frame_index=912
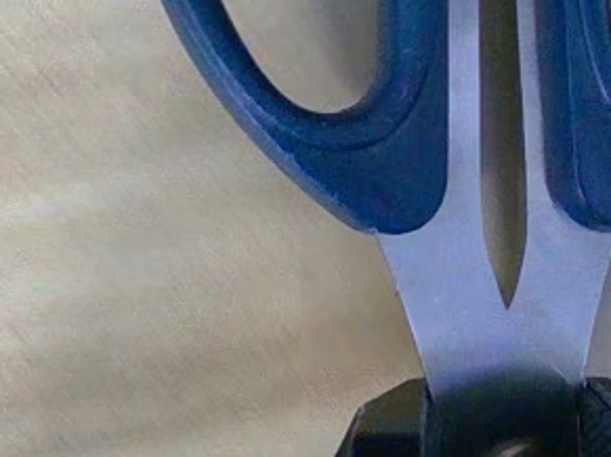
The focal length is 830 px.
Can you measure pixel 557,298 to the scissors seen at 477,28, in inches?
1.2 inches
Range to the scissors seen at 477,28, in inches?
3.5 inches
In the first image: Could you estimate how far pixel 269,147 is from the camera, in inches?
3.3 inches
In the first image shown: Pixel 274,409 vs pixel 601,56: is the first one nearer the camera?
No
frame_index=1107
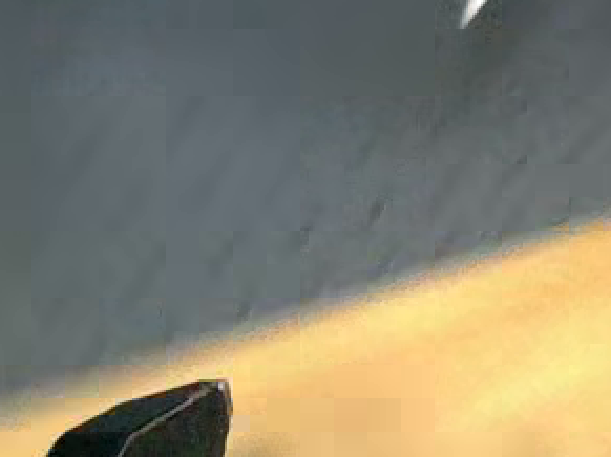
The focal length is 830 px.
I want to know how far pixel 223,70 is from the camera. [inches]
9.3 inches
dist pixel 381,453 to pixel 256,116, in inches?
4.1 inches
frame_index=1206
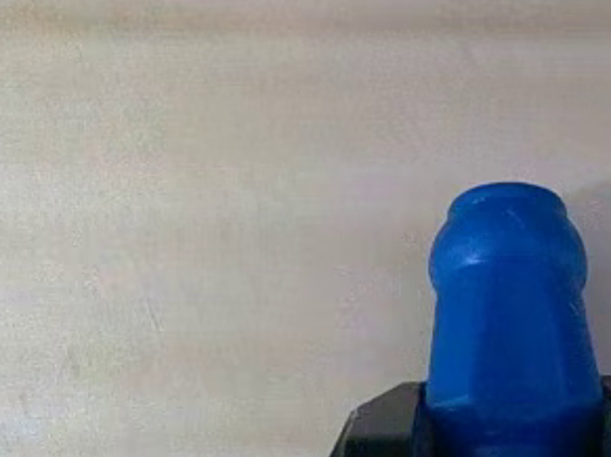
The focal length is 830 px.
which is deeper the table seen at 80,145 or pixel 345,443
The table seen at 80,145
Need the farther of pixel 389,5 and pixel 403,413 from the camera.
Pixel 389,5
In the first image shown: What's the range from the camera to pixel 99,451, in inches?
4.3 inches
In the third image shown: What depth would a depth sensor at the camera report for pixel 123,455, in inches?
4.4 inches
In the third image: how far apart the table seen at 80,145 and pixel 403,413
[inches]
3.1 inches
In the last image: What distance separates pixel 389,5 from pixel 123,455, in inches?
3.3 inches
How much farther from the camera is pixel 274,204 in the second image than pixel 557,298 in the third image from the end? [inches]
6.9 inches
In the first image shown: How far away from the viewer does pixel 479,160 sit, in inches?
3.5 inches
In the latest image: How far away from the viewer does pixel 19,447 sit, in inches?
4.5 inches
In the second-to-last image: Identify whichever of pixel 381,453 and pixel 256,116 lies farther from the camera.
Pixel 256,116
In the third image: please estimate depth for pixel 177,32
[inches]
5.7 inches
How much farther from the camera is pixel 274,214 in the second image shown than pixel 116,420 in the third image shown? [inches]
6.0 inches
